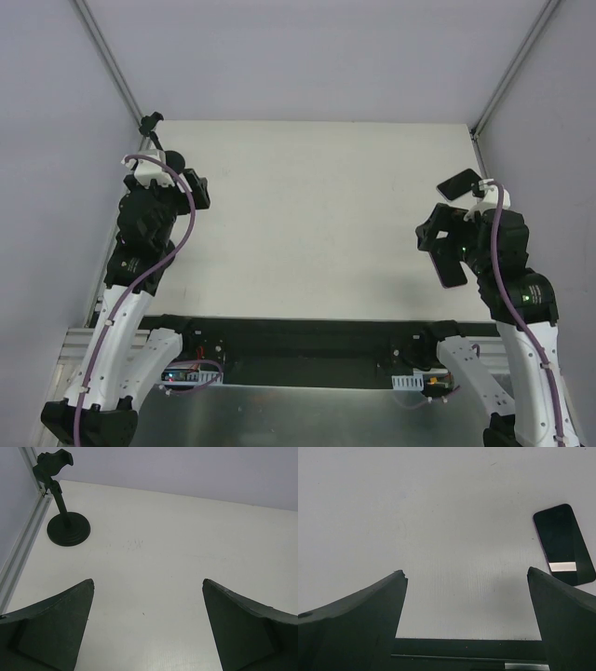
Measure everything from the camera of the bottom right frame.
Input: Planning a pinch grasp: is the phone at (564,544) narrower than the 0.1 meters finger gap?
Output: yes
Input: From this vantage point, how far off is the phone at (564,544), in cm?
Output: 37.4 centimeters
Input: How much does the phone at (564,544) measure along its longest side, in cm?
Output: 14.5 centimeters
